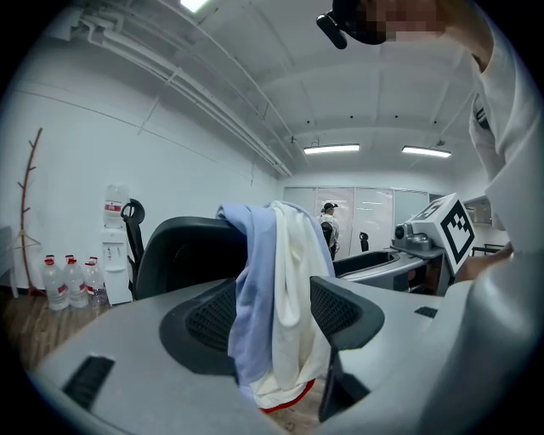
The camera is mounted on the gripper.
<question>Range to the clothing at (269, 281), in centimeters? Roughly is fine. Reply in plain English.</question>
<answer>Looking through the camera, the clothing at (269, 281) is about 11 centimeters away.</answer>
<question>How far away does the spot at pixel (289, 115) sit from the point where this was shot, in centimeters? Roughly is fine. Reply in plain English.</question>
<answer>Relative to the camera, the spot at pixel (289, 115) sits at a depth of 262 centimeters.</answer>
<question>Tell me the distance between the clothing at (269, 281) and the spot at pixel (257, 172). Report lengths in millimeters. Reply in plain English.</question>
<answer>Measured in 3D, the distance from the clothing at (269, 281) to the spot at pixel (257, 172) is 3385 millimeters.</answer>
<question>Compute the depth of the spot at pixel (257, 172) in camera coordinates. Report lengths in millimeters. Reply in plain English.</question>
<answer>The depth of the spot at pixel (257, 172) is 3232 millimeters.</answer>
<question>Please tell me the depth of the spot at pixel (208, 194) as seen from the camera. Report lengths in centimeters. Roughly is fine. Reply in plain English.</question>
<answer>The spot at pixel (208, 194) has a depth from the camera of 210 centimeters.</answer>
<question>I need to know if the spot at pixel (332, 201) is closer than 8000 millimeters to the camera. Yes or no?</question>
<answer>yes</answer>
